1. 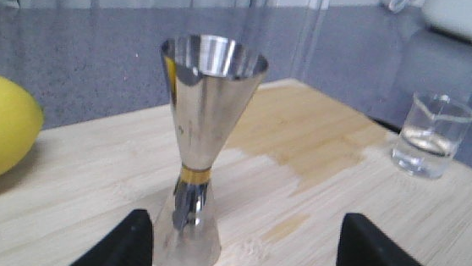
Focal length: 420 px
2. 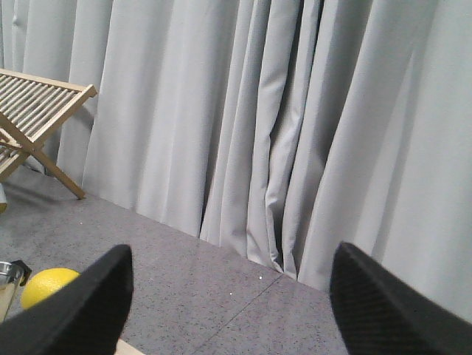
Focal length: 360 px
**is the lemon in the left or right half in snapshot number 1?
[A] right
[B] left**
B

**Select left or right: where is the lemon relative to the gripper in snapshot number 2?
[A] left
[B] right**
A

